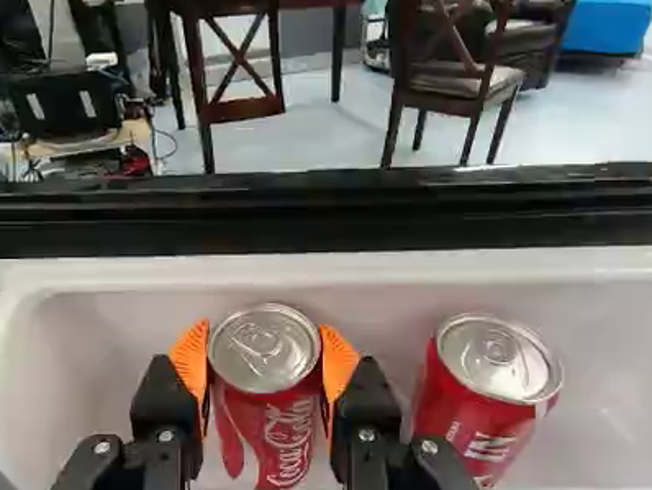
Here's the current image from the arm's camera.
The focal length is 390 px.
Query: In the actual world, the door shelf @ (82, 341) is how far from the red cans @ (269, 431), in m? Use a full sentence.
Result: The actual distance between the door shelf @ (82, 341) and the red cans @ (269, 431) is close to 0.12 m.
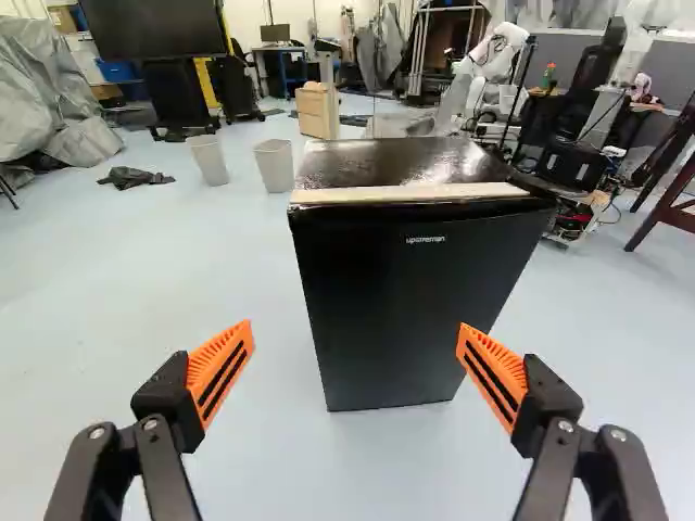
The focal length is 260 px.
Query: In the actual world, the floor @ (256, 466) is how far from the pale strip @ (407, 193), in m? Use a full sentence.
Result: The actual distance between the floor @ (256, 466) and the pale strip @ (407, 193) is close to 0.92 m.
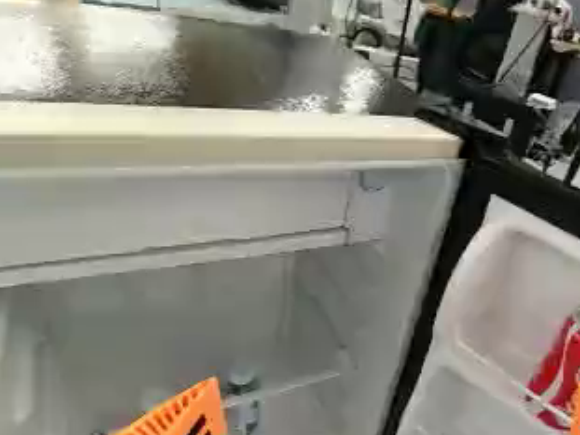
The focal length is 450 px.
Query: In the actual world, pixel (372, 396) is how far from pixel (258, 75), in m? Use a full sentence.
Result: The actual distance between pixel (372, 396) and pixel (258, 75) is close to 0.44 m.
